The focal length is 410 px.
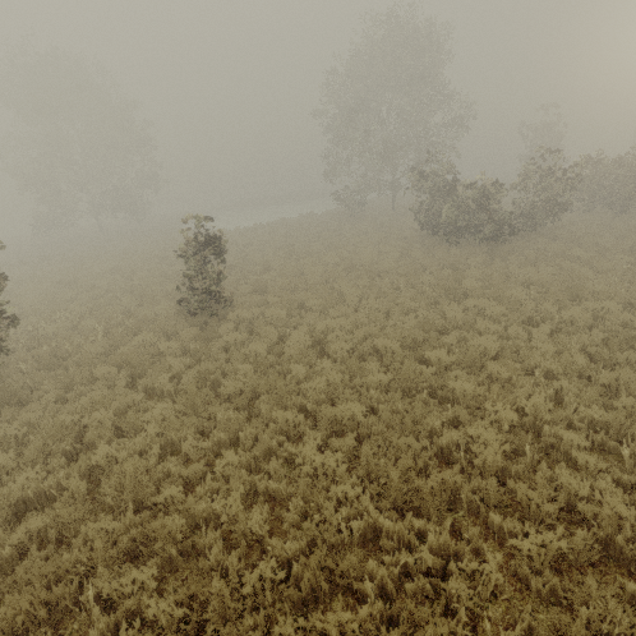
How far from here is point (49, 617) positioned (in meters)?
4.90

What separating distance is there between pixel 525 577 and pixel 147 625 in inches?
171

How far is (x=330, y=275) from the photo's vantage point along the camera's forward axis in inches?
653

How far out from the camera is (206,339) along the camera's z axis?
11706 mm

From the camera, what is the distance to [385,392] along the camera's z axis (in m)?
8.81

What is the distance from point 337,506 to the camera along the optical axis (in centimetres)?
617

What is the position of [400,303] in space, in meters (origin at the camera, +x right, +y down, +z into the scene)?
(2.51, -0.49, 12.57)

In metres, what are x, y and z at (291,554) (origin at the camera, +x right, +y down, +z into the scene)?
(-0.33, 2.89, 5.30)

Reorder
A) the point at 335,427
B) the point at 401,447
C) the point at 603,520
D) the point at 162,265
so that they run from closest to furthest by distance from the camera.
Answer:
1. the point at 603,520
2. the point at 401,447
3. the point at 335,427
4. the point at 162,265

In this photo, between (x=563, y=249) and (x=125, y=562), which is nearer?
(x=125, y=562)

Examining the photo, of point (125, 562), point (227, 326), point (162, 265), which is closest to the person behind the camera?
point (125, 562)

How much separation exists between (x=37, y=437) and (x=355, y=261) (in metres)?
14.1

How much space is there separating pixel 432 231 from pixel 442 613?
732 inches

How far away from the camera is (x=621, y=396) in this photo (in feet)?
25.4

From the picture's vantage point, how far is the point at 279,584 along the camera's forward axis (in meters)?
5.25

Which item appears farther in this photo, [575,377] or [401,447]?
[575,377]

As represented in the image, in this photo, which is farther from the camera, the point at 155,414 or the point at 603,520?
the point at 155,414

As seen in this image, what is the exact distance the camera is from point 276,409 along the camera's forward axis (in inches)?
312

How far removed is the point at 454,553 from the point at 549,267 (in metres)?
12.7

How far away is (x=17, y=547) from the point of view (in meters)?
5.86
